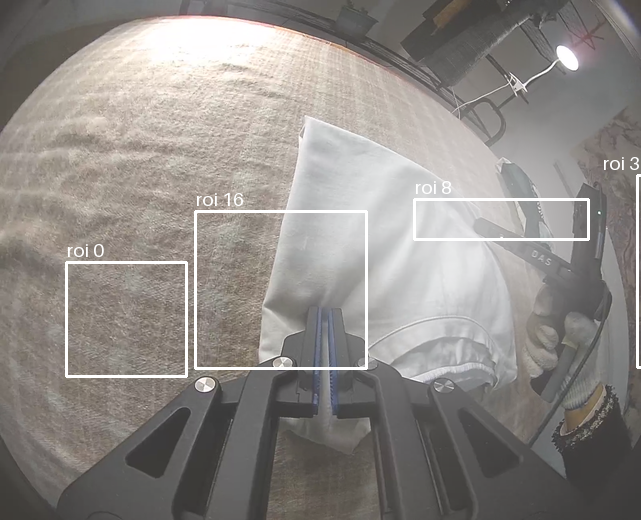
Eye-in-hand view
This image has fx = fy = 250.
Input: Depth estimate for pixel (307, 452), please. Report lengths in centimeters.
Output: 10.1 cm
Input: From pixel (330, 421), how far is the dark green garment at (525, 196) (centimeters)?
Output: 52.1 cm
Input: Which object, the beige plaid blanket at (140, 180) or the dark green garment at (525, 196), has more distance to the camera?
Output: The dark green garment
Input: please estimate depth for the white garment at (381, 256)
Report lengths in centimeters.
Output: 15.2 cm
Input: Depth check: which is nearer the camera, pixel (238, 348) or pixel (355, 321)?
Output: Pixel (238, 348)
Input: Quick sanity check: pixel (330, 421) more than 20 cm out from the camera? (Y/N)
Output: N
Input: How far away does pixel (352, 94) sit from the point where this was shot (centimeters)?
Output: 25.0 cm
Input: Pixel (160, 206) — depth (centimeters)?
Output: 11.8 cm
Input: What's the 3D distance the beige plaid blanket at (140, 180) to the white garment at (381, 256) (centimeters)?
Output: 16.0 cm
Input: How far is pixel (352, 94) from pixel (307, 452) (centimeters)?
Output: 33.6 cm
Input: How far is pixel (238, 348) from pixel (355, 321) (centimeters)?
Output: 6.4 cm
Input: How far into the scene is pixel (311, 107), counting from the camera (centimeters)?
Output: 20.5 cm
